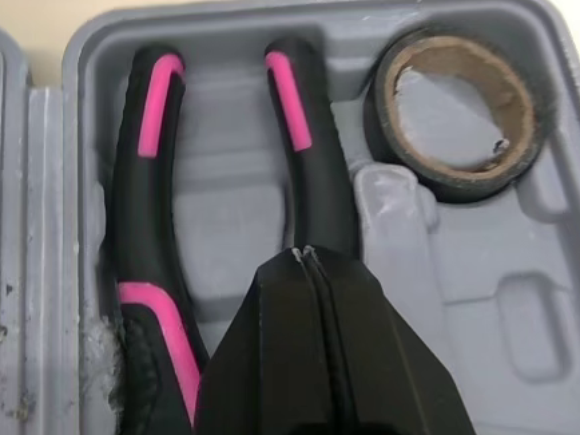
In the depth comparison of the surface at (x=453, y=190) and the surface at (x=44, y=347), the closer one is the surface at (x=44, y=347).
Measured from the camera, the pliers at (x=151, y=200) is 112 mm away.
The z-distance from the camera to the surface at (x=346, y=90) is 136 mm.
In this image, the depth of the surface at (x=165, y=204) is roughly 115 mm.
In camera coordinates, the surface at (x=35, y=398) has a depth of 100 mm.
Seen from the camera, the surface at (x=449, y=408) lies at a depth of 61 mm.
The distance from the camera to the surface at (x=277, y=145) is 131 mm.
